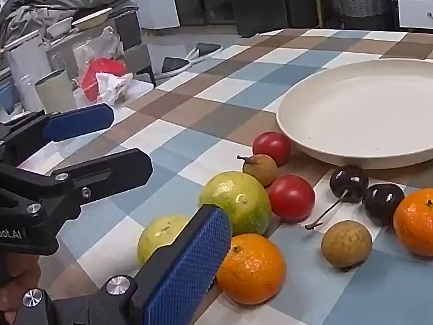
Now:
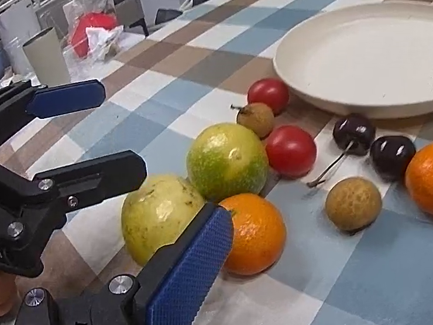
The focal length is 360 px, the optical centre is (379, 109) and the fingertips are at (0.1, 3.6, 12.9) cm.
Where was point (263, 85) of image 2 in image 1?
[267, 137]
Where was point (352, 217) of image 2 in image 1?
[345, 256]
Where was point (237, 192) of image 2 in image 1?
[243, 233]
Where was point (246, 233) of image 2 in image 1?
[251, 266]
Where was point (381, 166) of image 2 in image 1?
[373, 211]
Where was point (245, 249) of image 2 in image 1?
[249, 281]
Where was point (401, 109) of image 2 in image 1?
[393, 160]
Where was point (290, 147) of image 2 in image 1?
[291, 195]
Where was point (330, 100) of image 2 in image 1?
[328, 153]
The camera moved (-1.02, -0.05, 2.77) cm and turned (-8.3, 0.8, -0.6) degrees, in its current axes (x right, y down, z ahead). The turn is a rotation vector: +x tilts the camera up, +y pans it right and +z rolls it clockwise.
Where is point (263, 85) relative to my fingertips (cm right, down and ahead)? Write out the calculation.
In image 1: (267, 137)
Lens distortion: small
Corrected for the turn = (267, 137) rotated by (8.3, -0.8, 0.6) degrees = (262, 84)
Shift in x = 262 - 263 = -1 px, too small to triangulate
Estimated depth ≈ 30.1 cm
Right of the camera ≈ -10.1 cm
Down from the camera ≈ -2.1 cm
Offset = (right, down, depth) - fingertips = (-10.1, -2.1, 30.1) - (0.1, 3.6, 12.9) = (-10.2, -5.7, 17.2) cm
Would closing now pinch that exact spot? no
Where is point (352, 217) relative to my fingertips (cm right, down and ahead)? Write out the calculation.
In image 1: (345, 256)
Lens distortion: too large to triangulate
Estimated depth ≈ 19.6 cm
Right of the camera ≈ -1.5 cm
Down from the camera ≈ 6.1 cm
Offset = (right, down, depth) - fingertips = (-1.5, 6.1, 19.6) - (0.1, 3.6, 12.9) = (-1.6, 2.5, 6.7) cm
Would closing now pinch that exact spot? no
